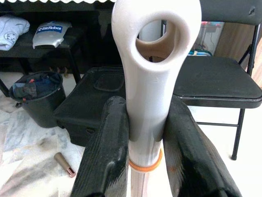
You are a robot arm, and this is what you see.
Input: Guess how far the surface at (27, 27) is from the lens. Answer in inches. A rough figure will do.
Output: Approximately 39 in.
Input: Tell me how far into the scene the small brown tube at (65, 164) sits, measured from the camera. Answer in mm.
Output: Approximately 833 mm.
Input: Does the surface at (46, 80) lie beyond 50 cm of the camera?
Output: Yes.
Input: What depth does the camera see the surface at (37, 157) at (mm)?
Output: Approximately 898 mm.
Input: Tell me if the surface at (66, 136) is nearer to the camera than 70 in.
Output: Yes.
